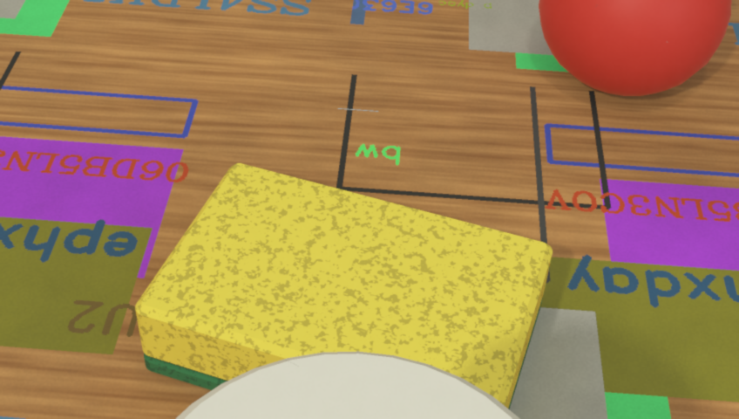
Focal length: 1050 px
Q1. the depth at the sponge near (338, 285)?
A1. 29.2 centimeters.

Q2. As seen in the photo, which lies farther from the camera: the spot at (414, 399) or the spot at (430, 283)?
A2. The spot at (430, 283).

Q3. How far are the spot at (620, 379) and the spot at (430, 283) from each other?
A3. 6.4 centimeters.

